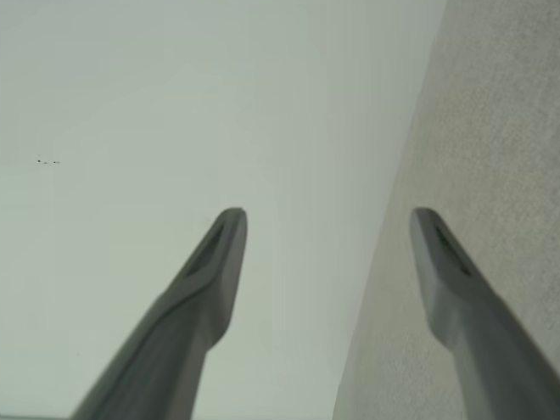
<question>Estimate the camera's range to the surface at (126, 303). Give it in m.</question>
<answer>0.830</answer>
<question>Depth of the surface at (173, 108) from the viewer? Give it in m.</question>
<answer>0.622</answer>
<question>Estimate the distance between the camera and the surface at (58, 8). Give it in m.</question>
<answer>0.554</answer>
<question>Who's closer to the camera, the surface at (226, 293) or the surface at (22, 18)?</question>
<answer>surface at (226, 293)</answer>
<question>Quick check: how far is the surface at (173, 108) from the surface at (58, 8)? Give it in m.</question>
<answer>0.187</answer>
